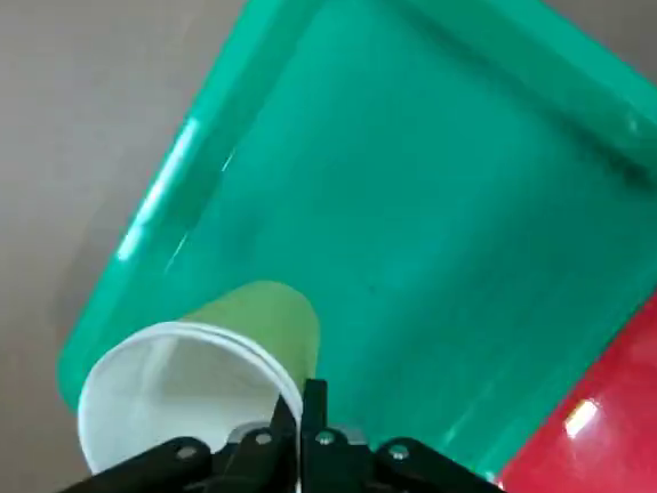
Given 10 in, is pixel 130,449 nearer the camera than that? yep
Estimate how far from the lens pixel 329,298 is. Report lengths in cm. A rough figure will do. 27 cm from the camera.
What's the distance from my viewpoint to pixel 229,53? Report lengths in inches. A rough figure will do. 9 in.
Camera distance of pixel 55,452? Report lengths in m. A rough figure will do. Approximately 0.30 m.
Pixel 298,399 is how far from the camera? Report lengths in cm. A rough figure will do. 13 cm, roughly.
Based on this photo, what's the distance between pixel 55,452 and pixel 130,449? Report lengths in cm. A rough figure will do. Close to 22 cm.
